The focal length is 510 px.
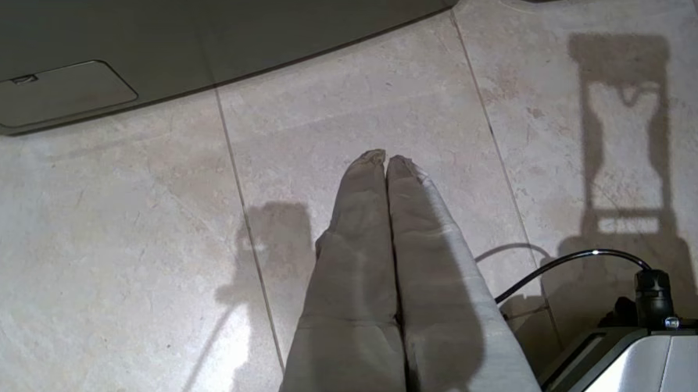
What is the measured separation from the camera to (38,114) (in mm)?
593

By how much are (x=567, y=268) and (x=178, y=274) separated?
483 mm

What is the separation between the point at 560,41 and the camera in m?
0.70

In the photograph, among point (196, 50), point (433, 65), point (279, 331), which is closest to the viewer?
point (196, 50)

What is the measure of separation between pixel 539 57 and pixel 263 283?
0.47 metres

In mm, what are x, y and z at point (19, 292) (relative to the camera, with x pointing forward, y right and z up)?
(615, -401, -118)

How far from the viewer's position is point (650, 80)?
2.267ft

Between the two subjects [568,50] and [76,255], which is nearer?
[76,255]

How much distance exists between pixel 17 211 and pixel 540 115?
677 millimetres

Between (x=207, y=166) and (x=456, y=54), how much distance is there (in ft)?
1.18

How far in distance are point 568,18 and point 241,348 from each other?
0.61 metres

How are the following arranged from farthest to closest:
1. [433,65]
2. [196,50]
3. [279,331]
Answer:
[433,65]
[279,331]
[196,50]

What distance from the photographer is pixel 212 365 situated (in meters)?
0.61

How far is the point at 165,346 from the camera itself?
2.001 ft

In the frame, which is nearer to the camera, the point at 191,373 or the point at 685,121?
the point at 191,373

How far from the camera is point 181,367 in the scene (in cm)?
60.6

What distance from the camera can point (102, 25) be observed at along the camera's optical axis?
46.3 centimetres

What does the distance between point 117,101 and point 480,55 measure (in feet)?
1.53

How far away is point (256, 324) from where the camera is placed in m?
0.62

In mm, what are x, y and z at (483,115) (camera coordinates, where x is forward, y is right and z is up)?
(675, 176, 106)

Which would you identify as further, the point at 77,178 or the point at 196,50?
the point at 77,178

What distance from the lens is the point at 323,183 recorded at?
652 mm

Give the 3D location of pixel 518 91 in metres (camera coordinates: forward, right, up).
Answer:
(0.682, 0.224, 0.138)
